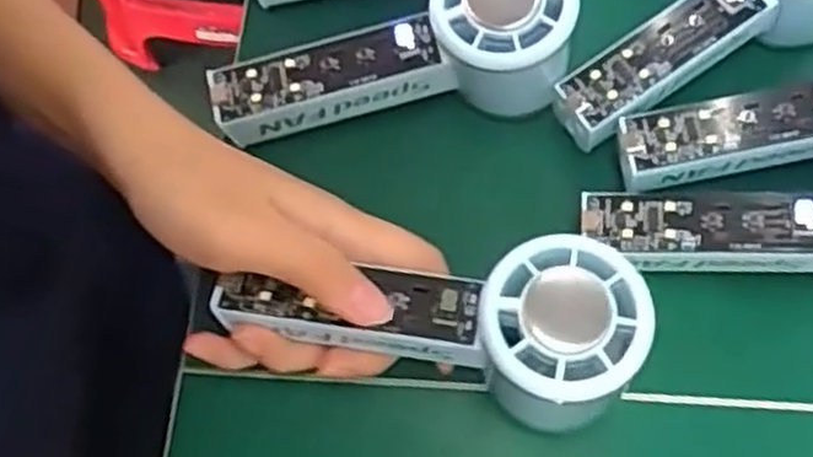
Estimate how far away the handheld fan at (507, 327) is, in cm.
32.2
